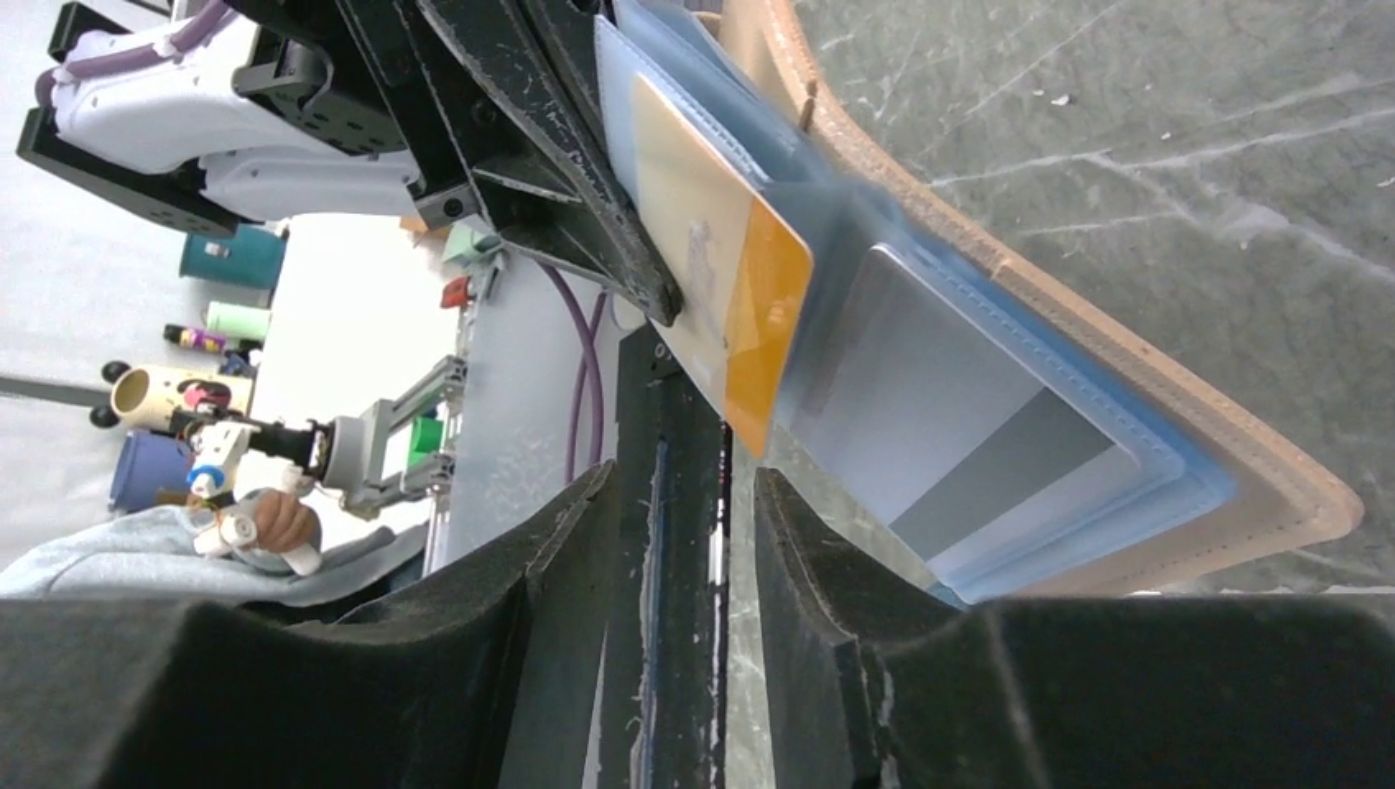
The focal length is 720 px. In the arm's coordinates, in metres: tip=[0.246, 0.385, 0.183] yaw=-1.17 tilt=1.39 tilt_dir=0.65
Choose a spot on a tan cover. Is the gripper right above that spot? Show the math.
Tan cover: pixel (1295, 508)
Going straight down, the gripper lands at: (1086, 562)
Error right in the picture ~ 0.092 m
Error up in the picture ~ -0.017 m (measured in the arm's xy plane; from this camera angle, the point appears above the landing spot)
Picture right, in the arm's axes = (cos(yaw), sin(yaw)) = (cos(-1.17), sin(-1.17)) = (0.390, -0.921)
Picture up, in the arm's axes = (-sin(yaw), cos(yaw)) = (0.921, 0.390)
Move = error right * picture right + error up * picture up = 0.092 * (0.390, -0.921) + (-0.017) * (0.921, 0.390) = (0.020, -0.091) m
Goal = tip + move = (0.246, 0.385) + (0.020, -0.091) = (0.266, 0.294) m
Length of the move = sqrt(0.020**2 + (-0.091)**2) = 0.093 m
Lined up (within 0.02 m)? 0.093 >= 0.02, so no
